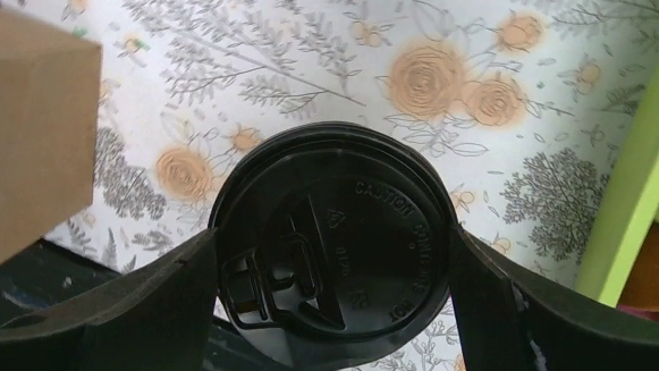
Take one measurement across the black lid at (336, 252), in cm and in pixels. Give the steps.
Actual span ≈ 8.6 cm
Opposite edges: (319, 123), (352, 365)
Span in pixels = sqrt((352 - 319)^2 + (365 - 123)^2) = 244 px
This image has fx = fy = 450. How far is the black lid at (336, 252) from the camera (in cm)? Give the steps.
Distance from the camera = focal length * actual span / span in pixels = 450 * 8.6 / 244 = 15.9 cm
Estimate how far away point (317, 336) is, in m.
0.155
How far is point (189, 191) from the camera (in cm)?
31.1
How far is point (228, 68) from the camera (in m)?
0.271
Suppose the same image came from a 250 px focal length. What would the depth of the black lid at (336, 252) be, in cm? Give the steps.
Distance from the camera = focal length * actual span / span in pixels = 250 * 8.6 / 244 = 8.8 cm
